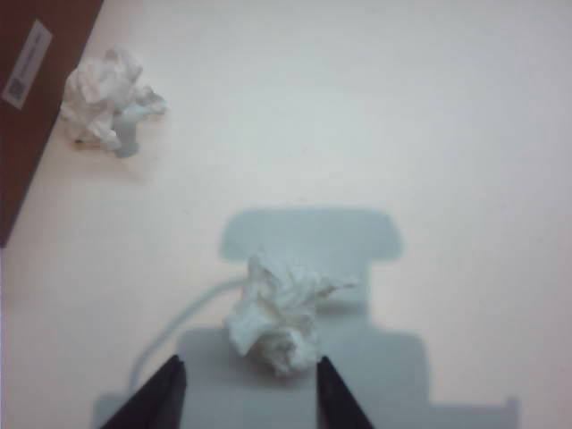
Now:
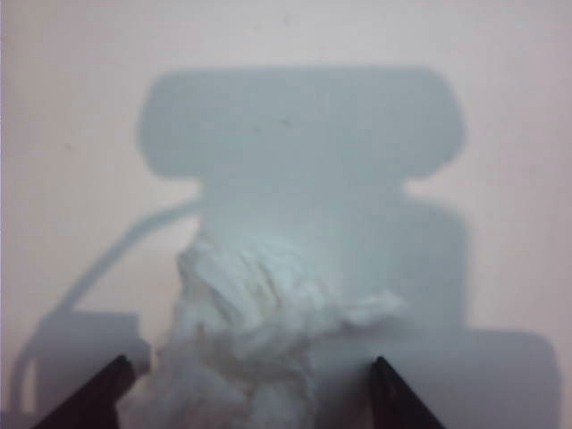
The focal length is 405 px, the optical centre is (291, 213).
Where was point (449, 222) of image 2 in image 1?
[387, 250]
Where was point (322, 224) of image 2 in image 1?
[320, 251]
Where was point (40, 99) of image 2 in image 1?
[171, 186]
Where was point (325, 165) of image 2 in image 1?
[321, 220]
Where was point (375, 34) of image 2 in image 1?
[346, 157]
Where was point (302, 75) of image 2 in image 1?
[309, 175]
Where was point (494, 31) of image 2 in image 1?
[404, 156]
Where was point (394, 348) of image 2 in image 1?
[361, 320]
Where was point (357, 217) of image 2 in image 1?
[338, 247]
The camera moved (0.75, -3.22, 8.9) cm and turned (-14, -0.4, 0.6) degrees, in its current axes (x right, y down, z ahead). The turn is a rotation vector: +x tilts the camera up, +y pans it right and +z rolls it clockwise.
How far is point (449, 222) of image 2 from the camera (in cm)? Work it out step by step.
Same point in image 1: (387, 250)
Lens distortion: small
With the camera's turn undone = (387, 250) rotated by (14, 0.4, -0.6) degrees = (391, 149)
Shift in y = 149 − 222 = -73 px
Pixels from centre = 149 − 213 = -64 px
Depth = (focal length × move down − pixels from centre × move ahead) / shift = (405 × (-3.22) − (-64) × 8.9) / (-73) = (-1304.1 − (-569.6)) / (-73) = -734.5 / (-73) = 10.1 cm
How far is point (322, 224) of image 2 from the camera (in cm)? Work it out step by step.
Same point in image 1: (320, 251)
Lens distortion: small
With the camera's turn undone = (320, 251) rotated by (14, 0.4, -0.6) degrees = (323, 151)
Shift in y = 151 − 224 = -73 px
Pixels from centre = 151 − 213 = -62 px
Depth = (focal length × move down − pixels from centre × move ahead) / shift = (405 × (-3.22) − (-62) × 8.9) / (-73) = (-1304.1 − (-551.8)) / (-73) = -752.3 / (-73) = 10.3 cm
